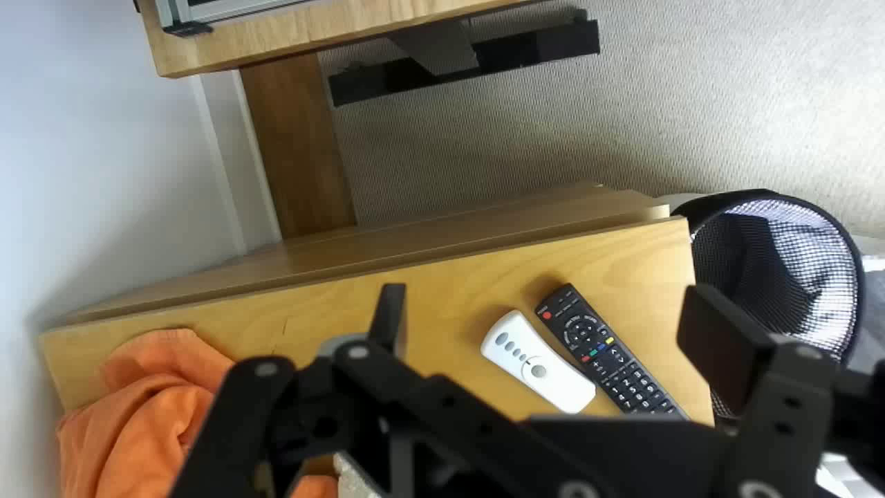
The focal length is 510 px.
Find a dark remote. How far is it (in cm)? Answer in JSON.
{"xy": [576, 324], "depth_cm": 53.0}
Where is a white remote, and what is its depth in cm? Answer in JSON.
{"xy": [514, 346], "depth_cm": 53.7}
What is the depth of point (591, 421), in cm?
9.7
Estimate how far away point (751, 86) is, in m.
1.142
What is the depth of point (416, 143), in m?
1.272
